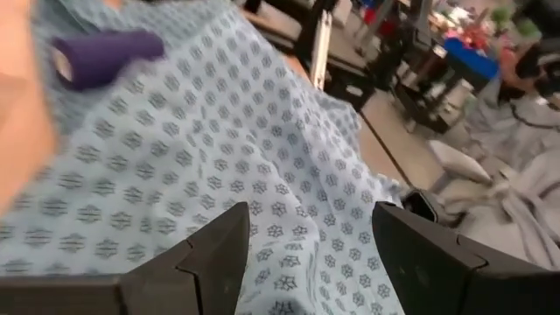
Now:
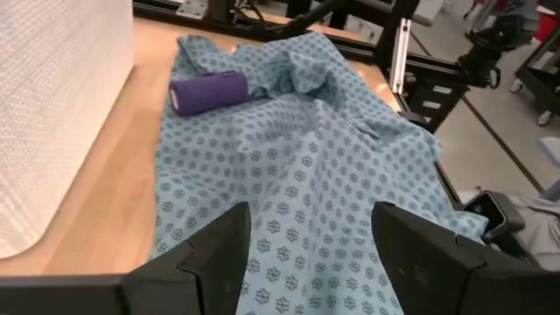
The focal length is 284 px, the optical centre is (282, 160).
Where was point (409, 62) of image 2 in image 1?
[328, 59]
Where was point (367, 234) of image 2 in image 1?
[315, 245]
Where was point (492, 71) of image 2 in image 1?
[394, 77]
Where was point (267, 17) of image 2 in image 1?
out of view
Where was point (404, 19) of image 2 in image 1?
[326, 12]
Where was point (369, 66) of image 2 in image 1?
[290, 57]
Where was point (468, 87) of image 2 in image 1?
[375, 91]
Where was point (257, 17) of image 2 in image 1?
out of view
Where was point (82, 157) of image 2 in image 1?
out of view
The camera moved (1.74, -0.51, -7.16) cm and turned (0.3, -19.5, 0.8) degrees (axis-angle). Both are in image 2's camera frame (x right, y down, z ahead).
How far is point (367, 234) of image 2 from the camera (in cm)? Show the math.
In image 1: (315, 245)
Lens distortion: small
Corrected for the turn = (315, 245) rotated by (-0.3, 19.5, -0.8) degrees = (423, 255)
Disparity in x = 423 − 367 = 56 px
Pixels from centre = 423 − 282 = 141 px
Depth = (focal length × move right − pixels from centre × move ahead) / disparity = (284 × 1.74 − 141 × (-7.16)) / 56 = (494.16 − (-1009.56)) / 56 = 1503.72 / 56 = 26.9 cm
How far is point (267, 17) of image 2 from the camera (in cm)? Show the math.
In image 1: out of view, so can't triangulate
Depth ≈ 71.1 cm
